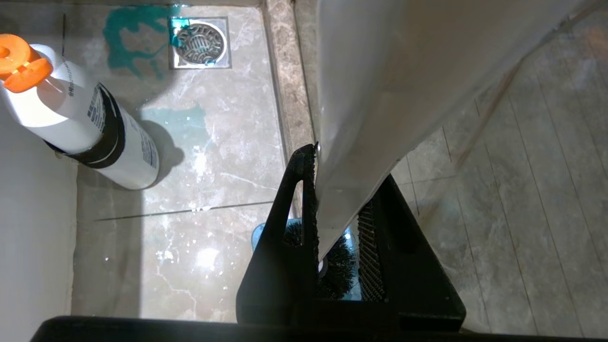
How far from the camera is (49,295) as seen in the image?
1.177 ft

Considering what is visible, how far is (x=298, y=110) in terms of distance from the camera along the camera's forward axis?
478mm

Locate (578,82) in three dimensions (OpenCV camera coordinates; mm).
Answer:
(600, -195, 655)

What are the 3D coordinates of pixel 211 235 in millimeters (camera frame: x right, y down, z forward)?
(-137, 94, 453)

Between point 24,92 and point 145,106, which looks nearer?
point 24,92

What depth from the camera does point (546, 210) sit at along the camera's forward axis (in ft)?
1.81

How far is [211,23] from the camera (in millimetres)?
541

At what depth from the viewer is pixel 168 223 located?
44.5cm

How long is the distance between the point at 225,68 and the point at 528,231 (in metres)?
0.60

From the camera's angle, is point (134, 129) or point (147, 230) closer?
point (134, 129)

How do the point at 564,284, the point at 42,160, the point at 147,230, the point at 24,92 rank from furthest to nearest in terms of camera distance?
the point at 564,284
the point at 147,230
the point at 42,160
the point at 24,92

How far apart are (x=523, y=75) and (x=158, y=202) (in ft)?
2.42

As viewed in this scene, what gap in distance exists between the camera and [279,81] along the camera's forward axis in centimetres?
49.1

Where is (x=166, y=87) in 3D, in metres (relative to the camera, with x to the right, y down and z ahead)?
(-0.224, -0.138, 0.494)

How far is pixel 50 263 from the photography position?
36.5cm

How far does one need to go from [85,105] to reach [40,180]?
0.18m

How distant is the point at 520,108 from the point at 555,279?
324 millimetres

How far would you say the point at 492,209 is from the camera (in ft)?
1.74

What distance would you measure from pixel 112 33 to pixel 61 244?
0.34m

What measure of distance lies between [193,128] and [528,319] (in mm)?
618

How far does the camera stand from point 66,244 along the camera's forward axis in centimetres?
39.8

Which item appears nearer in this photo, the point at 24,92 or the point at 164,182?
the point at 24,92

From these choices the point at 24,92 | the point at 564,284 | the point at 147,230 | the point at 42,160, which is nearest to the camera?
the point at 24,92
